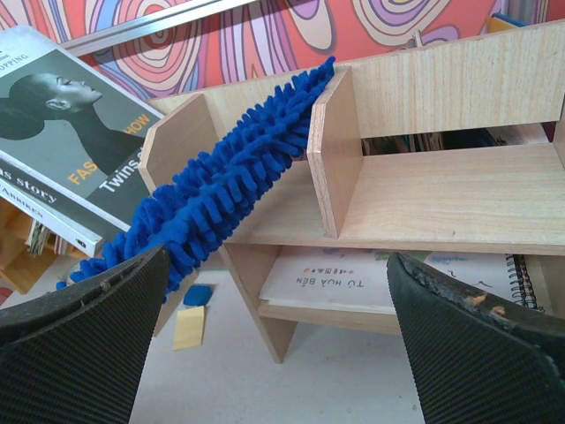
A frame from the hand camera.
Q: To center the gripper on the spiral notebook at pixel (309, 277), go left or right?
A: Right, that's it.
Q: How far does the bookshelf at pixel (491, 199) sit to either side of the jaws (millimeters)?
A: Should be 180 mm right.
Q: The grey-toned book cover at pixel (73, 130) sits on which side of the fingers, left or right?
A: It's left for the grey-toned book cover at pixel (73, 130).
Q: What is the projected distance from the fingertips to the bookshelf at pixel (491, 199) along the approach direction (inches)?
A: 4.8 in from the fingertips.
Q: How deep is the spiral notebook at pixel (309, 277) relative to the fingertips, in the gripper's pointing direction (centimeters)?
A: Approx. 13.9 cm.
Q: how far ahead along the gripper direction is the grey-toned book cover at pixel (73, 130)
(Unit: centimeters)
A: Roughly 23.4 cm.
